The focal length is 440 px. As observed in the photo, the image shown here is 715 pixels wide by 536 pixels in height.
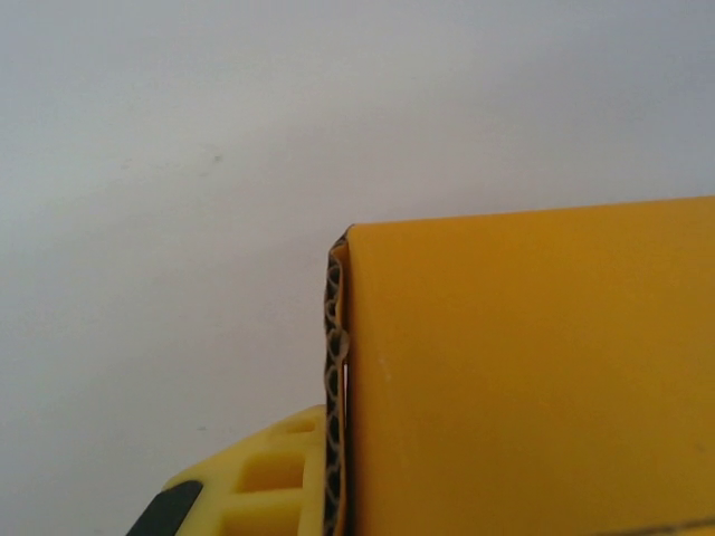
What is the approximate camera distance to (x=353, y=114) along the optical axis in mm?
217

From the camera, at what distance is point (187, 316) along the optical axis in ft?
0.51

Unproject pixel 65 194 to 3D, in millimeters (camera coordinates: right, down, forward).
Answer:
(-119, -30, 179)

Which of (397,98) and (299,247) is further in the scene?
(397,98)

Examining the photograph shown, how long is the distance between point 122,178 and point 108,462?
11.5cm

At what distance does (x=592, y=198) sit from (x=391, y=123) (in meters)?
0.10

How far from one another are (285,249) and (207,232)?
0.03 metres

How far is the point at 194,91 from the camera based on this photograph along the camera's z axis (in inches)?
8.59

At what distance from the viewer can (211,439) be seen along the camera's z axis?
0.13m

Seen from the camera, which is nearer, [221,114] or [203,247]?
[203,247]

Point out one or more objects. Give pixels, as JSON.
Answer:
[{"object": "card wall", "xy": [525, 369]}]

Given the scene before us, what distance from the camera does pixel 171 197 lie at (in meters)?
0.18

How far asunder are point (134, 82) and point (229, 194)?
93mm

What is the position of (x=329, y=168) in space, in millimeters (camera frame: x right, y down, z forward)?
(-11, -45, 196)

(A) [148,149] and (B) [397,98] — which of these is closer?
(A) [148,149]

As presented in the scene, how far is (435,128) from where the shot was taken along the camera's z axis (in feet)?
0.70

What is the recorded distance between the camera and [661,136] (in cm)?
22.4

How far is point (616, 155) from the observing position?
0.21 m
